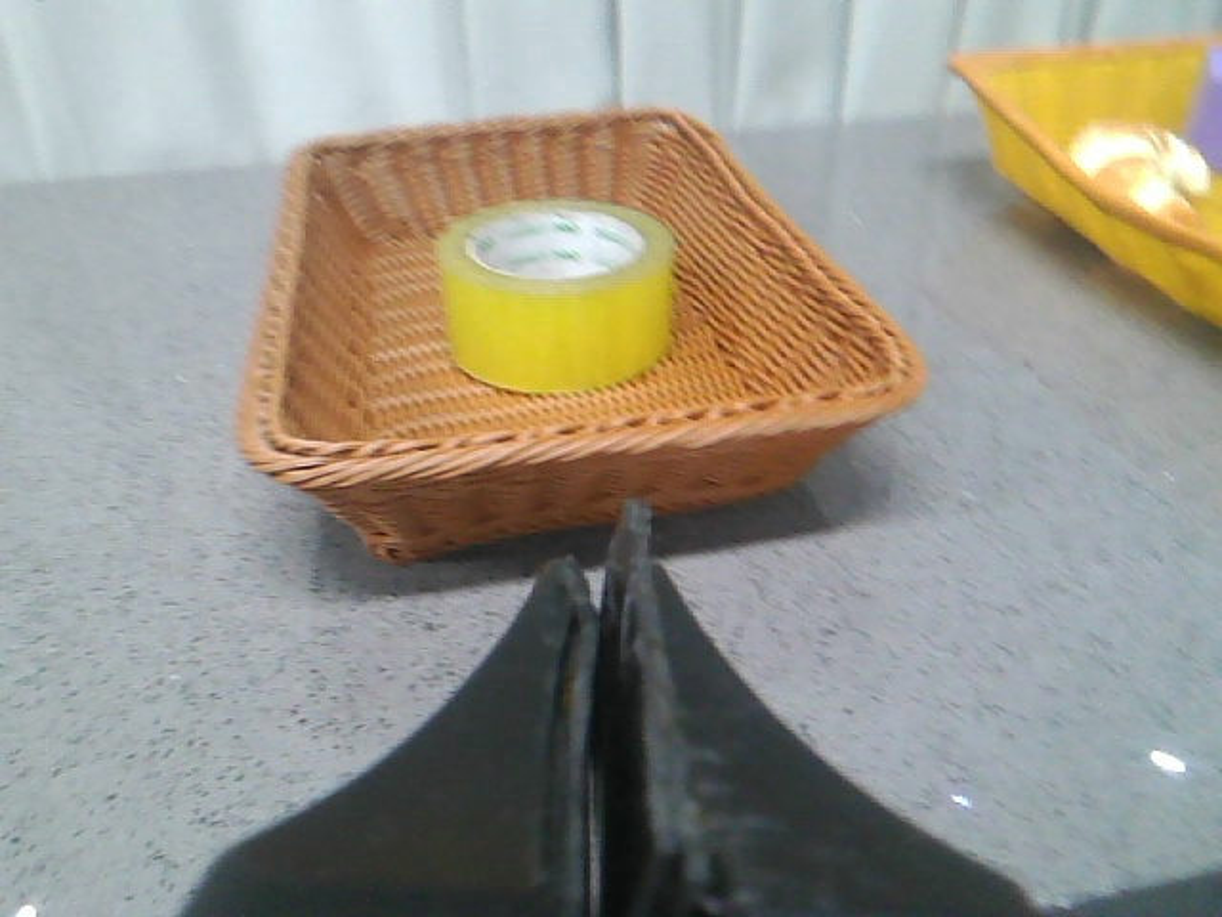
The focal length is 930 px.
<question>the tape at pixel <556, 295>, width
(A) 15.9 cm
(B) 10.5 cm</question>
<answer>(B)</answer>
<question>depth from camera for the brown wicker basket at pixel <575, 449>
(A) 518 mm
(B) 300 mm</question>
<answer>(B)</answer>
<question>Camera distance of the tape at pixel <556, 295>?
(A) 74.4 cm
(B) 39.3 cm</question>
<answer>(B)</answer>
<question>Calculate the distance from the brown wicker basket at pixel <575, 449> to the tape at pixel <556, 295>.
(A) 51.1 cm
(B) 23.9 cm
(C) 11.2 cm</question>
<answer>(C)</answer>
